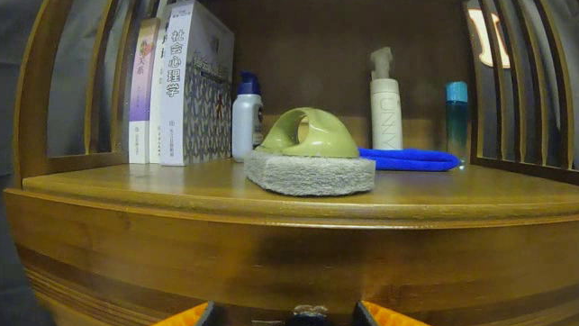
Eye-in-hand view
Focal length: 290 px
Q: How far is the wooden cabinet seen at (x=325, y=268) located from the surface at (x=328, y=160)? Answer in inches. Digits only.
A: 2.7
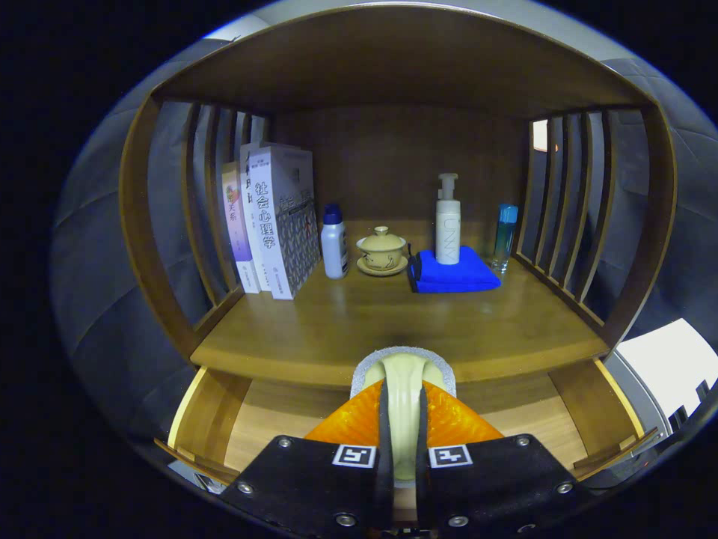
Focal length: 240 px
Q: How far is the open drawer seen at (x=277, y=419) located from the surface at (x=291, y=429)? Answer in inches. Digits only.
A: 1.1
